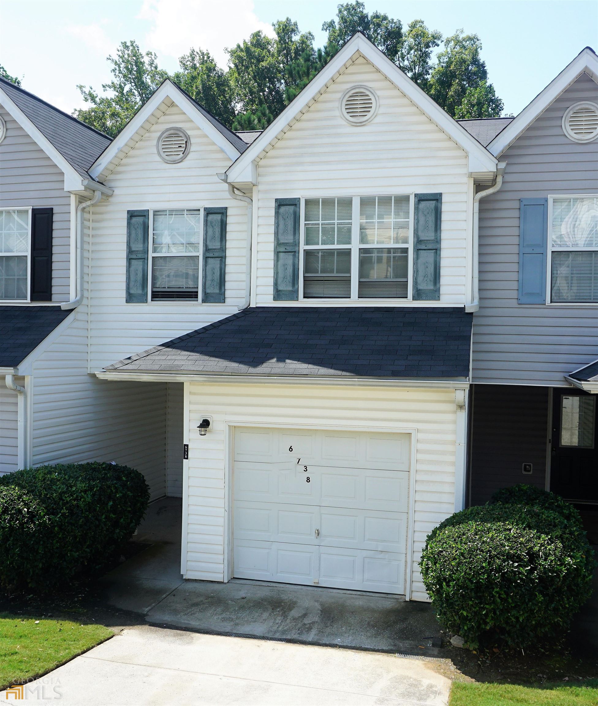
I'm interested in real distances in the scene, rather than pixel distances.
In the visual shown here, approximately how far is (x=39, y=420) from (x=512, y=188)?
8331mm

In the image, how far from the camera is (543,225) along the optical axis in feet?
31.2

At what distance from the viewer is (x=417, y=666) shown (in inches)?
252

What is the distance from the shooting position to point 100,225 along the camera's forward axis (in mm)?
10828

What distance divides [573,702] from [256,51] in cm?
3502

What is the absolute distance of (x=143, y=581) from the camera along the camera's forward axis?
28.5 ft

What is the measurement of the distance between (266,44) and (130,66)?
8223 millimetres

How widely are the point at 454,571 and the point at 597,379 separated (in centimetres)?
334

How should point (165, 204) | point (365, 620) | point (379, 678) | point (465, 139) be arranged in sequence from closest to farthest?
point (379, 678) < point (365, 620) < point (465, 139) < point (165, 204)

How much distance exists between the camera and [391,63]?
9.20m

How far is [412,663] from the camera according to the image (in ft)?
21.2

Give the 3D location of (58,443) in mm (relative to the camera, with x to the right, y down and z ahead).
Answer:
(-3972, 1491, 10055)

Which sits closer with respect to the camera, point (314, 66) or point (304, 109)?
point (304, 109)

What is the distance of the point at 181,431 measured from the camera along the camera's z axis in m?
13.2

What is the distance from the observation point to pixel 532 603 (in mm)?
6121

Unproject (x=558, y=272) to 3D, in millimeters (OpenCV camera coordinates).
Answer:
(4066, -1258, 9516)

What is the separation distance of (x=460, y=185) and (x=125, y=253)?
575cm

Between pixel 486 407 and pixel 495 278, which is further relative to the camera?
pixel 486 407

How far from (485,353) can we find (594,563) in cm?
376

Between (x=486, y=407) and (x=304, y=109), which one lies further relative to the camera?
(x=486, y=407)

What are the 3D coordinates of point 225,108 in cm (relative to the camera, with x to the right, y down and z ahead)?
(-414, -1383, 3444)

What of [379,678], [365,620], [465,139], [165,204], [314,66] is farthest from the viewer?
[314,66]

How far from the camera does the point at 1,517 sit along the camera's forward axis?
304 inches
